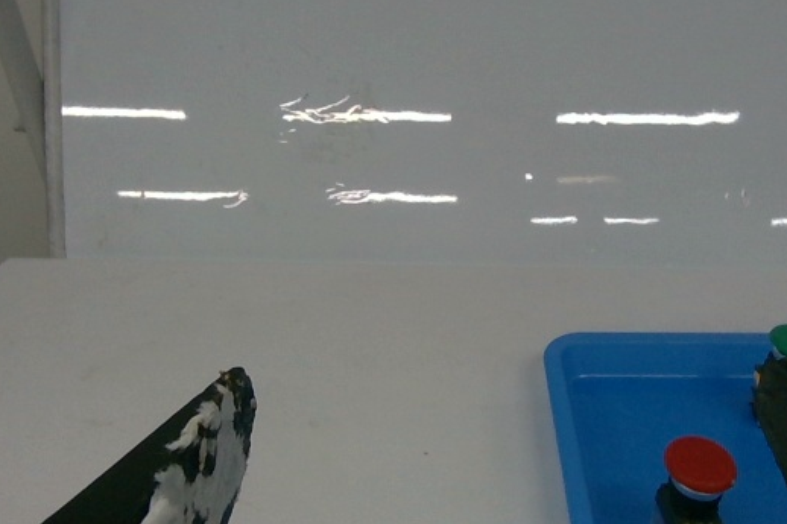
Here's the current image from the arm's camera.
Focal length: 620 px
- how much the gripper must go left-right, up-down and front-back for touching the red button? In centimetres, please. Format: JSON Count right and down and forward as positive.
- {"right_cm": 12.3, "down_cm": 19.7, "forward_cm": 15.1}
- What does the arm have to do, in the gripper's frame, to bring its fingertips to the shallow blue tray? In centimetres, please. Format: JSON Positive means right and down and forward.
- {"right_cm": 12.7, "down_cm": 27.0, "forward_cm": 28.1}
